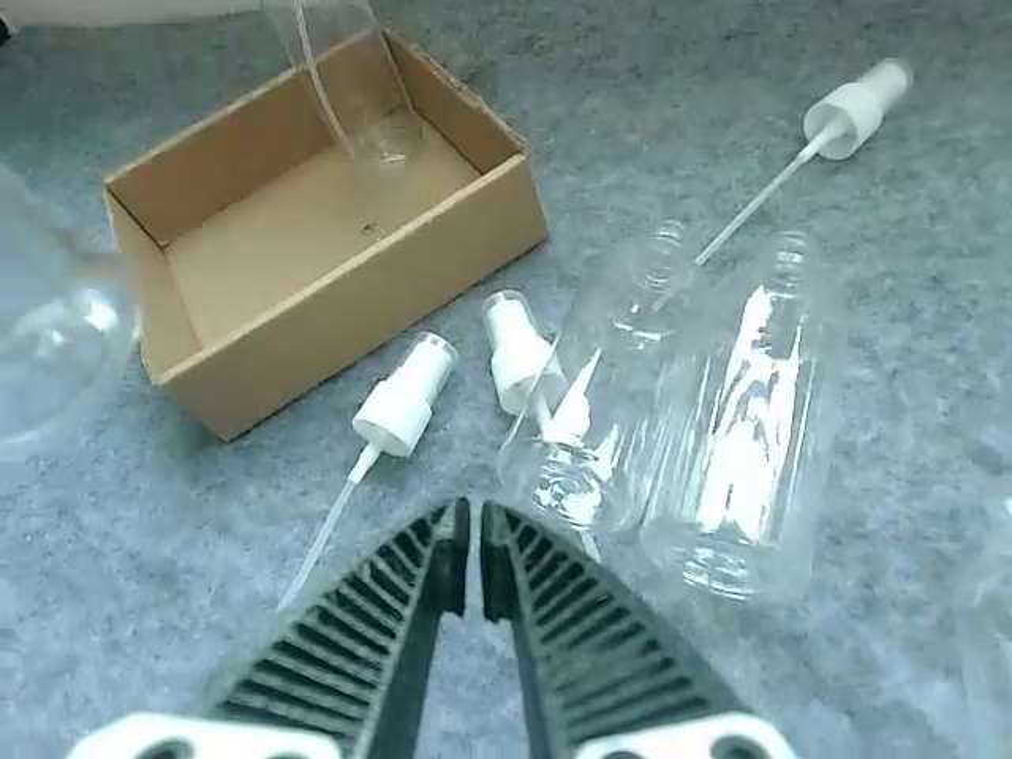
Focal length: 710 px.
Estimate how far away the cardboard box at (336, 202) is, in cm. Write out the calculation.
Real size ≈ 15.7 cm
Endpoints: (142, 324), (487, 108)
Size in the image = √((487 - 142)² + (324 - 108)²) = 407 px
Distance from the camera = focal length · real size / size in the image = 710 · 15.7 / 407 = 27.4 cm
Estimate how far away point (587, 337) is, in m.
0.257
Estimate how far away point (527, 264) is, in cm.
28.6
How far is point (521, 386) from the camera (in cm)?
23.6
